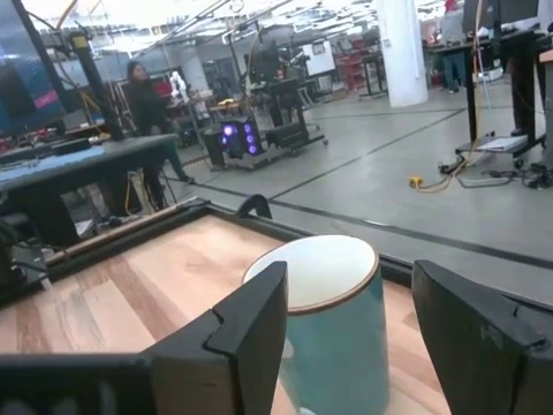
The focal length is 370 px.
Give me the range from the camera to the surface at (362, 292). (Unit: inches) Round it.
approx. 9 in
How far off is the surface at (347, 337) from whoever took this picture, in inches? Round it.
approx. 9 in
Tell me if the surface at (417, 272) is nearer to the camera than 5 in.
yes
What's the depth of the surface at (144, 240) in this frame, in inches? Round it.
approx. 30 in
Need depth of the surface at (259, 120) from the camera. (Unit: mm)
approx. 5043 mm
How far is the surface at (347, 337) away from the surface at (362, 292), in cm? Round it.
approx. 3 cm
